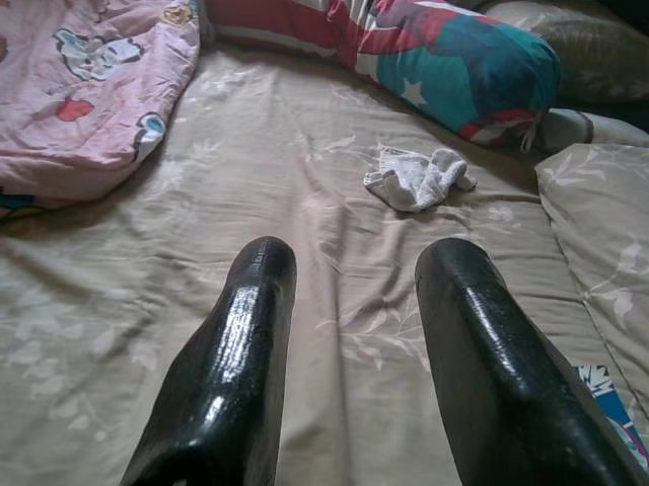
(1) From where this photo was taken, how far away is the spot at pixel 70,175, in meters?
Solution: 0.521 meters
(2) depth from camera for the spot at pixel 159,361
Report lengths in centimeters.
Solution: 40.7 centimeters
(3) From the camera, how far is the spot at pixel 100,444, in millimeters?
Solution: 344 millimeters
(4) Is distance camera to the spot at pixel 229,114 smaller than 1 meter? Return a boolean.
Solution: true
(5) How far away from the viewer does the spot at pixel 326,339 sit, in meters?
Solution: 0.449 meters
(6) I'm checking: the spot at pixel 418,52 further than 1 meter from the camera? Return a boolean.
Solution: false
